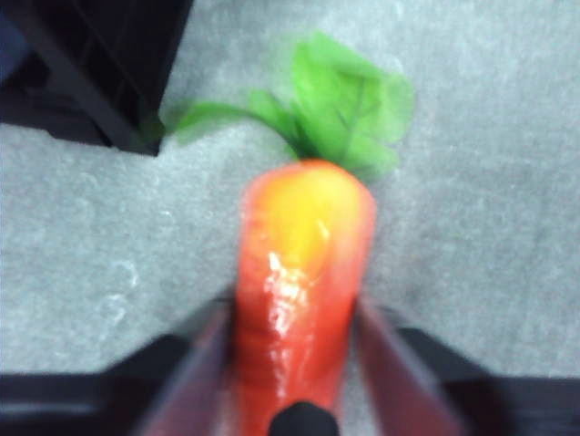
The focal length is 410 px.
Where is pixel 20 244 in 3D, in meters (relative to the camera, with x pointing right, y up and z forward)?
(-0.100, -0.010, 0.154)

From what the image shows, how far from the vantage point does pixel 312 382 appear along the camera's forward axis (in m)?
0.108

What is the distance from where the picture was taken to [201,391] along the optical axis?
10.9cm

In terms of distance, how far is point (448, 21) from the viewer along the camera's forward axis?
6.80 inches

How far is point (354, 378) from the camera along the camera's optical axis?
0.135m

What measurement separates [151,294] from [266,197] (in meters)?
0.061

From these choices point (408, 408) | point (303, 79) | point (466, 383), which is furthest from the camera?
point (303, 79)

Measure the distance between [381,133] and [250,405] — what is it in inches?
4.20

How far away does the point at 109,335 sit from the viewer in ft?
0.471

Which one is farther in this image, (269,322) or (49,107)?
(49,107)

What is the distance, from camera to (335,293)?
11.2 centimetres

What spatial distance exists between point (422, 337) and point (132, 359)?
6.5 centimetres

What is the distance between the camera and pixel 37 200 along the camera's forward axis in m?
0.159

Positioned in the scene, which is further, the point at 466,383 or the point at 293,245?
the point at 293,245

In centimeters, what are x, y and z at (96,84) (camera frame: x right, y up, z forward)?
(-5.4, 3.8, 11.7)

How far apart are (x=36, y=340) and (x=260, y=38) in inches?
5.65

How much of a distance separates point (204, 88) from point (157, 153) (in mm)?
34

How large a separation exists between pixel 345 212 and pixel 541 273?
7.9cm

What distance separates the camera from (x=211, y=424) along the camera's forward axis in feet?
0.394

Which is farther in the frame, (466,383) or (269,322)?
(269,322)

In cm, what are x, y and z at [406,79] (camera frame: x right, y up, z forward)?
(4.7, 5.6, 16.6)

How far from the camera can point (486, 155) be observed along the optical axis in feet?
0.508

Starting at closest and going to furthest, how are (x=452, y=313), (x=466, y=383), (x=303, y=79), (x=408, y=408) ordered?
(x=466, y=383)
(x=408, y=408)
(x=452, y=313)
(x=303, y=79)
